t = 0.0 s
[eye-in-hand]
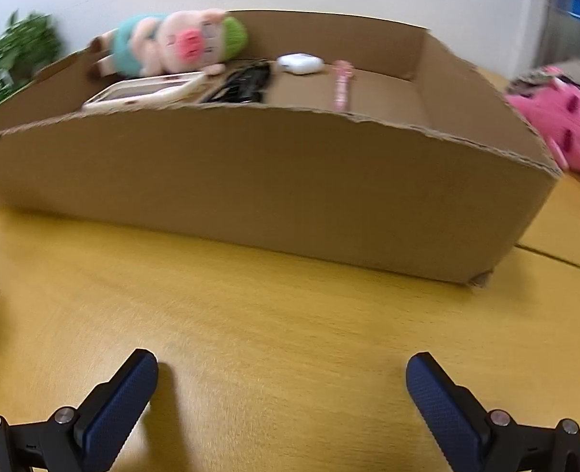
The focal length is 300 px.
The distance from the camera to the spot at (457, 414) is 6.3 centimeters.
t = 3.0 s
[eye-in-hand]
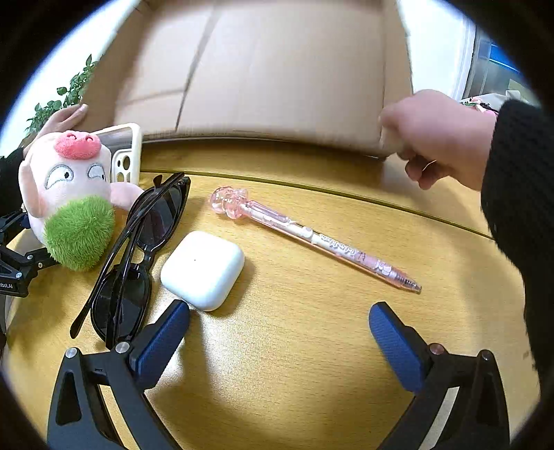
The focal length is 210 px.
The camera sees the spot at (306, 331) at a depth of 11.4 centimeters.
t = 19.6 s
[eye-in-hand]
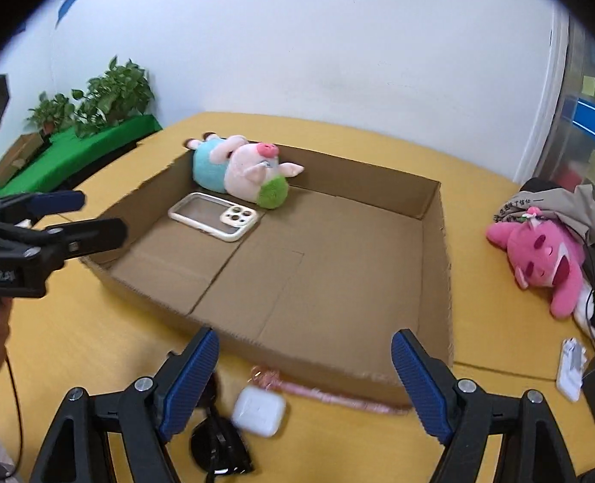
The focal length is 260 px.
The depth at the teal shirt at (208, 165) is 40.8 centimeters.
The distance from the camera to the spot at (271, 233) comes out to 38.7 centimeters.
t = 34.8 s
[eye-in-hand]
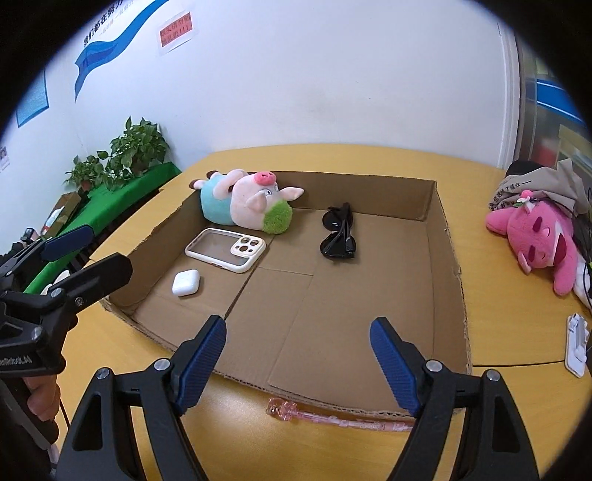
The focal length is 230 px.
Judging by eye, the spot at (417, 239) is 33.6 centimeters from the camera.
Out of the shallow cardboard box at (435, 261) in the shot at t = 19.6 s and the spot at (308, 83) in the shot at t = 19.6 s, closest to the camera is the shallow cardboard box at (435, 261) in the shot at t = 19.6 s.
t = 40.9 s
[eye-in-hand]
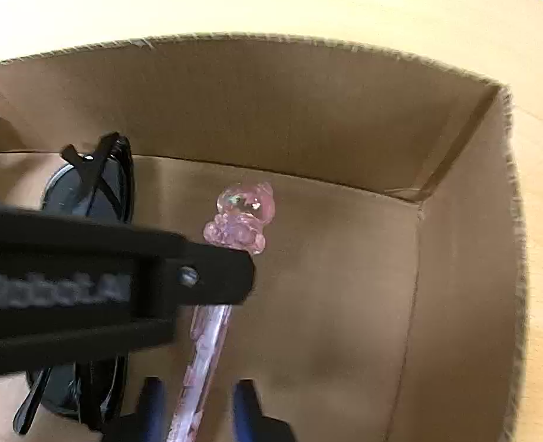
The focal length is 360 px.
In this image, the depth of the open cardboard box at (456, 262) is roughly 12.6 centimeters.
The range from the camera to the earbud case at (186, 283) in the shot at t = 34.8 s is 30.0 centimeters.
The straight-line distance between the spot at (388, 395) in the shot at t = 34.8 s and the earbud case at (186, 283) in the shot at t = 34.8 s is 29.3 centimeters.
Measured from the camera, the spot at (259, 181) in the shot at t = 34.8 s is 34.2 centimeters away.
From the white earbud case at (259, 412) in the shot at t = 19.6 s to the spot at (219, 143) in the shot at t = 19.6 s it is 38.7 centimeters.
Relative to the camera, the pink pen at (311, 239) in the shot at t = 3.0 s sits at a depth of 13.8 centimeters.
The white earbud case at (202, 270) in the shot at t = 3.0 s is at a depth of 11.4 centimeters.
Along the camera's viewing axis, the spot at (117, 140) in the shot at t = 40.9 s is 15.7 centimeters out.
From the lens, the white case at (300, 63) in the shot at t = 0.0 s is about 31.1 centimeters away.
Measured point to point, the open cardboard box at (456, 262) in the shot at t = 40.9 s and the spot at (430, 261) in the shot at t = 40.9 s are 2.6 centimeters apart.
